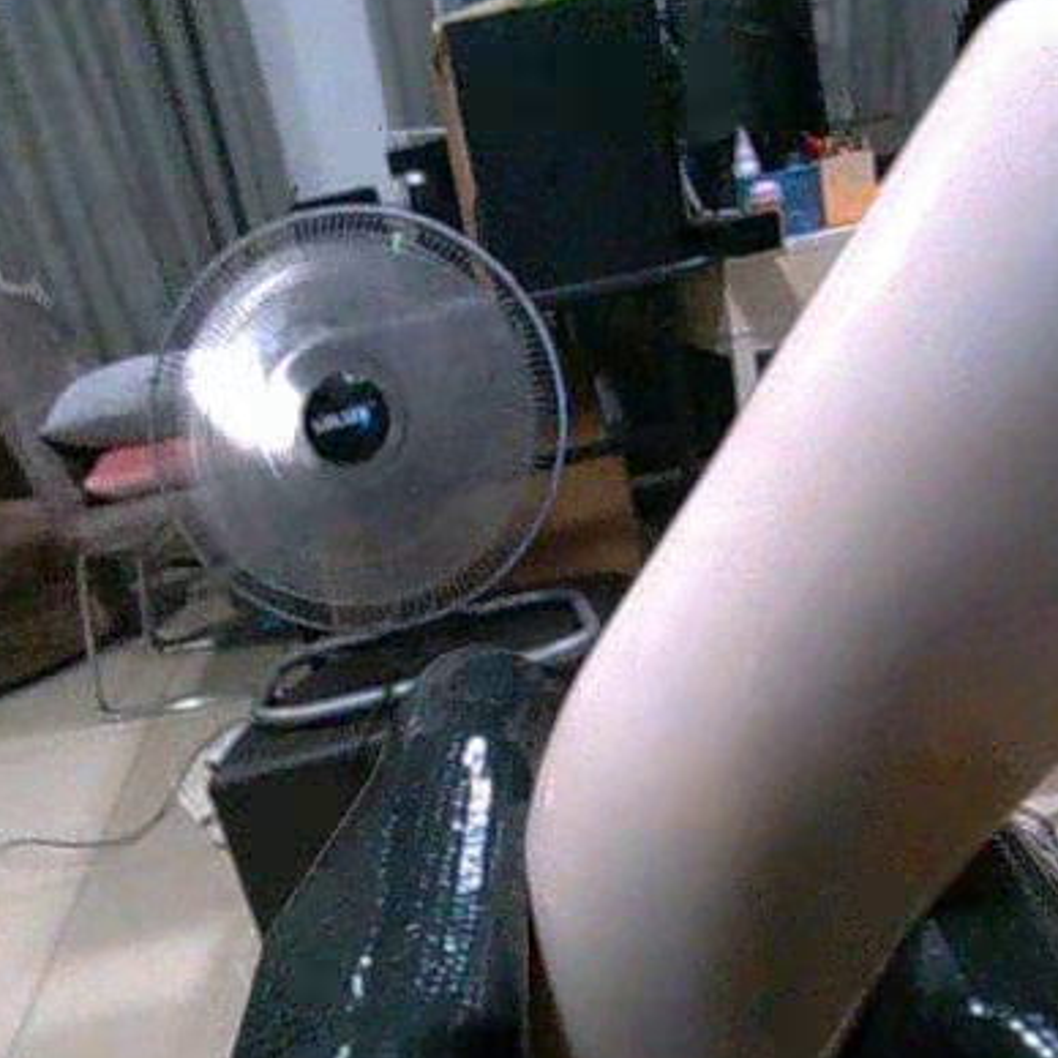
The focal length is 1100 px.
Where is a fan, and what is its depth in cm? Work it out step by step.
Location: (358, 404)
Endpoints: (306, 214), (414, 626)
Apparent span = √((414 − 306)² + (626 − 214)²) = 426 px
Actual span ≈ 42.3 cm
Distance = focal length × actual span / apparent span = 1100 × 42.3 / 426 = 109.2 cm
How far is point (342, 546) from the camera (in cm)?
109.7
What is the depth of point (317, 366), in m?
1.089
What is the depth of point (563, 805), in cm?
6.3
